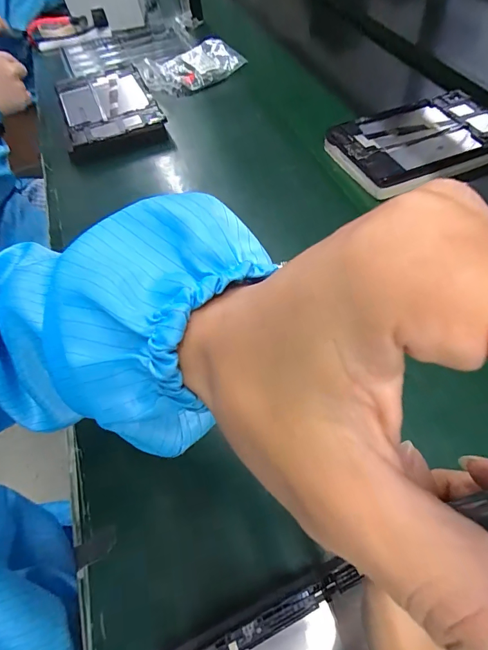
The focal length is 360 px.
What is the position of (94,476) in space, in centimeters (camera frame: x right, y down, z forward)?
(-12.7, 13.2, 31.8)

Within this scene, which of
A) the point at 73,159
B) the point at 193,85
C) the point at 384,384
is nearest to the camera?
the point at 384,384

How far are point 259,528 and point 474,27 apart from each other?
49.61 inches

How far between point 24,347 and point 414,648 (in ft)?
0.73

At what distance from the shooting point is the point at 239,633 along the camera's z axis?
0.23m

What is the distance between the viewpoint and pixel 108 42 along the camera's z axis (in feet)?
2.67

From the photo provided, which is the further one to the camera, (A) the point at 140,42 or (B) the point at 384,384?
(A) the point at 140,42

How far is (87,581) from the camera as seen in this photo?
0.28m

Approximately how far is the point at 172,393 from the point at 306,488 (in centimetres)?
6.2

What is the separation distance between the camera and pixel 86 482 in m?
0.32

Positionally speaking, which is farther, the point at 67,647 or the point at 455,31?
the point at 455,31

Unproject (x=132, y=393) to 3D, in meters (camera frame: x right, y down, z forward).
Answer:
(-0.036, 0.024, 0.124)

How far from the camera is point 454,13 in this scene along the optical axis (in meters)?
0.89

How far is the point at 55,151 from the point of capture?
0.58m

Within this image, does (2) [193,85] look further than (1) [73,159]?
Yes

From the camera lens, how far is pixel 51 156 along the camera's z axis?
1.906ft

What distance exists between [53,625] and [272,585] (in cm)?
14.6

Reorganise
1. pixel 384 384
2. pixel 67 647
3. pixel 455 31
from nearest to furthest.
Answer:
pixel 384 384 < pixel 67 647 < pixel 455 31

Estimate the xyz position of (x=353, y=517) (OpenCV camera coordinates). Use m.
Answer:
(0.020, 0.036, 0.063)

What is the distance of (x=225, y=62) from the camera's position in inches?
27.41

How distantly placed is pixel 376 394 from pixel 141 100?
71.6 cm

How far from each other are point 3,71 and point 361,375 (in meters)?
0.78

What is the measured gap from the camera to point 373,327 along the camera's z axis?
5.9 centimetres
